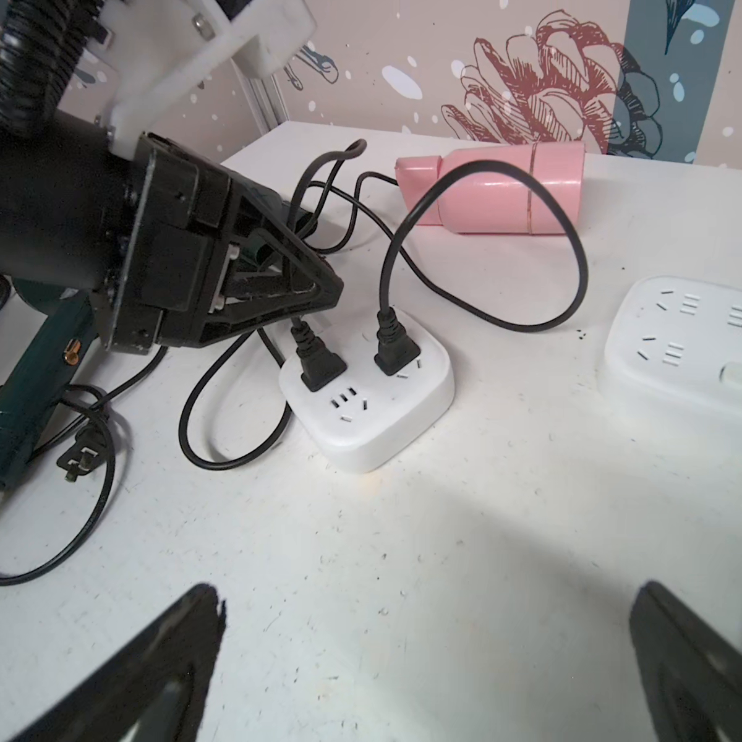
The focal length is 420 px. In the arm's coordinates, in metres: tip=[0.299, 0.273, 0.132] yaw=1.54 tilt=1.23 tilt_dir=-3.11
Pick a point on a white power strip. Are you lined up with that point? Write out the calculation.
White power strip: pixel (365, 415)
Spot straight below the gripper: (475, 694)
Offset right in the picture ≈ -0.053 m
Offset up in the picture ≈ 0.120 m
Picture right, in the arm's axes = (cos(yaw), sin(yaw)) = (cos(1.54), sin(1.54)) = (0.031, 1.000)
Picture up, in the arm's axes = (-sin(yaw), cos(yaw)) = (-1.000, 0.031)
Move = offset right * picture right + offset up * picture up = -0.053 * (0.031, 1.000) + 0.120 * (-1.000, 0.031) = (-0.122, -0.049) m
Target = tip + move = (0.299, 0.273) + (-0.122, -0.049) = (0.177, 0.224) m
Length of the move = sqrt((-0.122)^2 + (-0.049)^2) = 0.131 m
Lined up (within 0.02 m)? 0.131 >= 0.02, so no
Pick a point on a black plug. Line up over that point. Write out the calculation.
Black plug: pixel (399, 349)
Spot straight below the gripper: (475, 694)
Offset right in the picture ≈ -0.031 m
Offset up in the picture ≈ 0.155 m
Picture right, in the arm's axes = (cos(yaw), sin(yaw)) = (cos(1.54), sin(1.54)) = (0.031, 1.000)
Picture up, in the arm's axes = (-sin(yaw), cos(yaw)) = (-1.000, 0.031)
Move = offset right * picture right + offset up * picture up = -0.031 * (0.031, 1.000) + 0.155 * (-1.000, 0.031) = (-0.156, -0.026) m
Target = tip + move = (0.299, 0.273) + (-0.156, -0.026) = (0.143, 0.247) m
Length of the move = sqrt((-0.156)^2 + (-0.026)^2) = 0.158 m
Already lined up (within 0.02 m)? 0.158 >= 0.02, so no
